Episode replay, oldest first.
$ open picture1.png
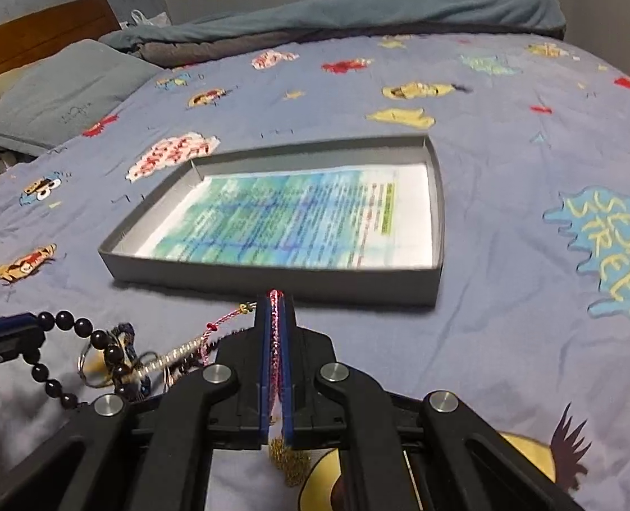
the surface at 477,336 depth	186 mm.
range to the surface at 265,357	89 mm.
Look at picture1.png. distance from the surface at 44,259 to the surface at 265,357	422 mm.
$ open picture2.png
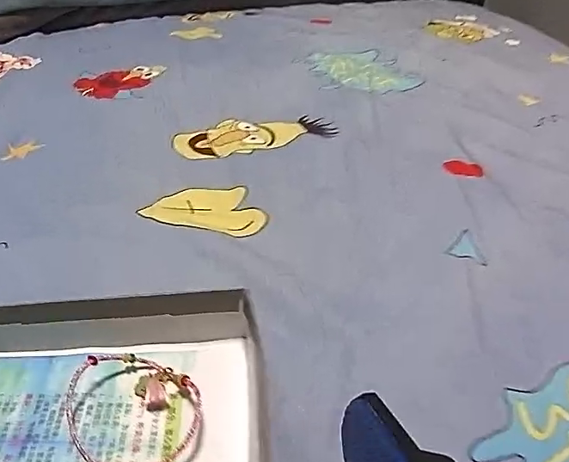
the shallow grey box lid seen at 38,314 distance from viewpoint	272 mm.
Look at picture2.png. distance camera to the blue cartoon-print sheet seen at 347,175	446 mm.
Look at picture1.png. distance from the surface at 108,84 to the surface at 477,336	1229 mm.
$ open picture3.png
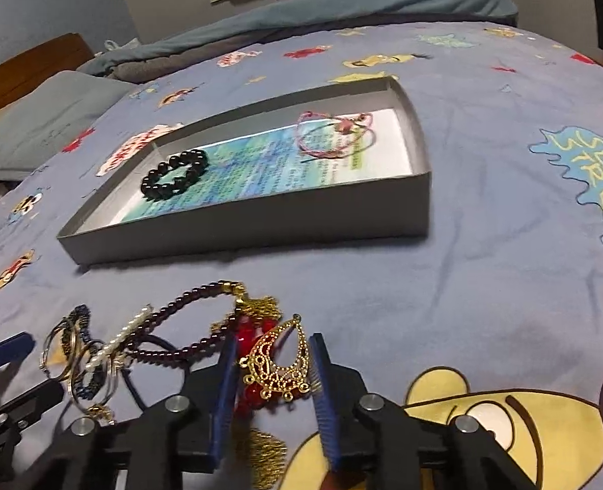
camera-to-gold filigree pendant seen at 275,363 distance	122 mm.
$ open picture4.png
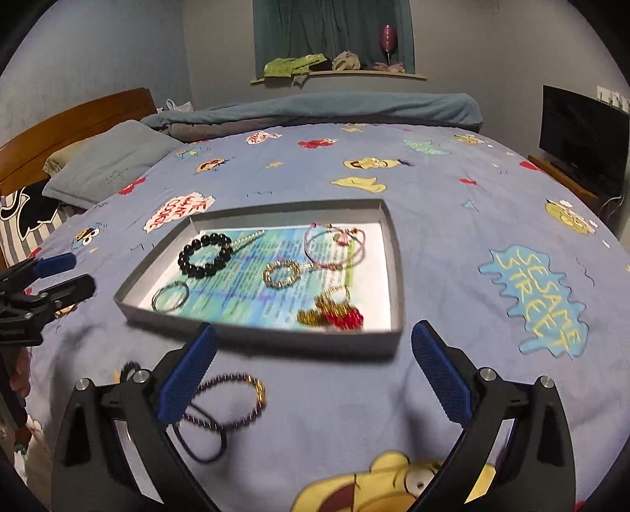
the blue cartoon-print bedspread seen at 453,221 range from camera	292 mm.
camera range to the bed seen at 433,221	297 mm.
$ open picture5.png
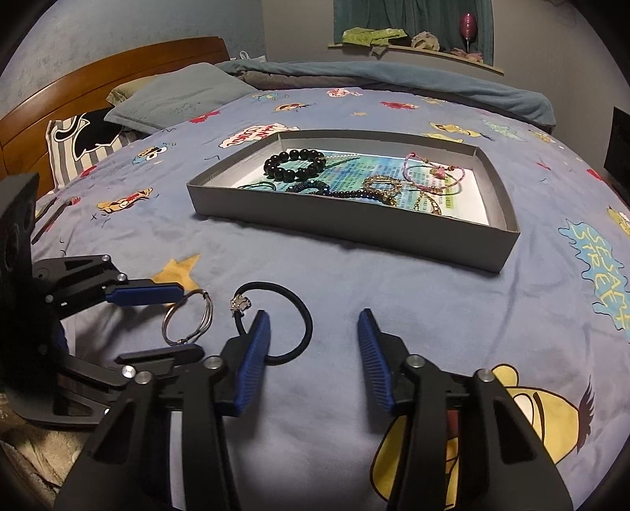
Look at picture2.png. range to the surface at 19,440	230 mm.
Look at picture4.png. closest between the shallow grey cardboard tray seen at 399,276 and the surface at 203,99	The shallow grey cardboard tray seen at 399,276.
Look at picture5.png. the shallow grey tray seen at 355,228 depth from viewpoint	164 mm.
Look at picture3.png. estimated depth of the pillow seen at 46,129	697 mm.
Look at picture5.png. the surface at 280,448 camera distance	90 mm.
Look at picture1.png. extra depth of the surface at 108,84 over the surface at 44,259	557 mm.
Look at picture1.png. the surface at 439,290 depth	224 mm.
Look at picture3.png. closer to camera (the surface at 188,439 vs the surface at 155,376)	The surface at 188,439.
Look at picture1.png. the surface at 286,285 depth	231 mm.
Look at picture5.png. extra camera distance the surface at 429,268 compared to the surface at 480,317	34 mm.
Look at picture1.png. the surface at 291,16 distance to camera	996 mm.
